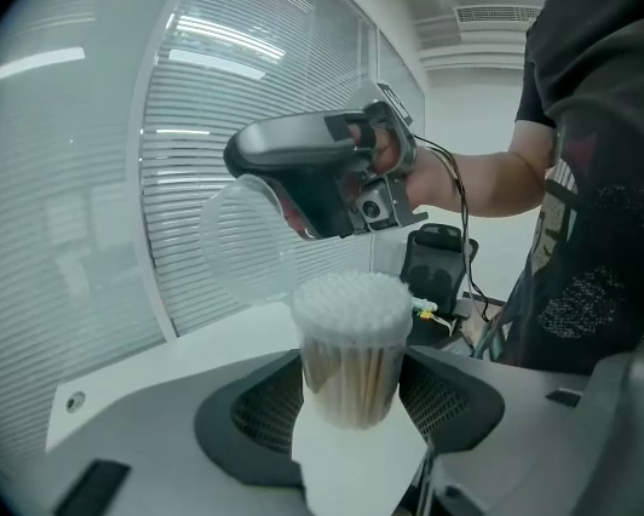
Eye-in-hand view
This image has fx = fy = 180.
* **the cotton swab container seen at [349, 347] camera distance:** 6.4 cm
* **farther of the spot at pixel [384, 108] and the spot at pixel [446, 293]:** the spot at pixel [446, 293]
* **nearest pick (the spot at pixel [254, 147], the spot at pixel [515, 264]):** the spot at pixel [254, 147]
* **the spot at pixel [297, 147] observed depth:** 9.9 cm
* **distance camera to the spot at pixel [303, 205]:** 14.5 cm
